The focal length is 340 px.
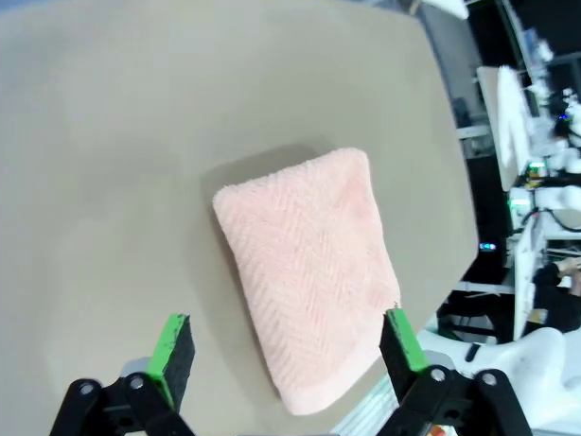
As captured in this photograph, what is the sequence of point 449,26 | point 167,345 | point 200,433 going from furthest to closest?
point 449,26, point 200,433, point 167,345

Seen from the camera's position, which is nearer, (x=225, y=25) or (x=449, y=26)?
(x=225, y=25)

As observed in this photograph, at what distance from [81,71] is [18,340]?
236 mm

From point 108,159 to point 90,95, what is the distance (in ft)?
0.204

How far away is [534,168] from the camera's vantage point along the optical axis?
1822 millimetres

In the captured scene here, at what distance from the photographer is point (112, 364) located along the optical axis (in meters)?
0.252

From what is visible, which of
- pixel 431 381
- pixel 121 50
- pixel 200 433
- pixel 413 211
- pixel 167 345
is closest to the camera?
pixel 431 381

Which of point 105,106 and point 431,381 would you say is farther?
point 105,106

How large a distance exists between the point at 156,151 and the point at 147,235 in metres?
0.076

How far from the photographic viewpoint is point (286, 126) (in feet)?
1.297

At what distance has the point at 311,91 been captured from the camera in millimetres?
426

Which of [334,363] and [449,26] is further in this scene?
[449,26]

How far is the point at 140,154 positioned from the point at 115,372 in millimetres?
195

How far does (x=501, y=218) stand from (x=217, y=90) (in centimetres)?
158.3

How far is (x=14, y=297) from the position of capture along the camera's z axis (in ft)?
0.668

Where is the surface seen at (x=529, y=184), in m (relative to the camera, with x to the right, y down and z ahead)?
(1.359, -0.195, 1.620)

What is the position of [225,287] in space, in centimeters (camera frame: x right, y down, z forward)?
(-6.4, 6.9, 33.2)

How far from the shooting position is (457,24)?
3144 millimetres

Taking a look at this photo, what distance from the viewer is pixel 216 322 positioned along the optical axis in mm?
323

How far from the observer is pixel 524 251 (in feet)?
5.074

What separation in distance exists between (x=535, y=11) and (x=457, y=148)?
11.970 ft

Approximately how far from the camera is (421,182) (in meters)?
0.597

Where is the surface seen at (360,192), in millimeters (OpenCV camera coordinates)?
(78, -29, 380)
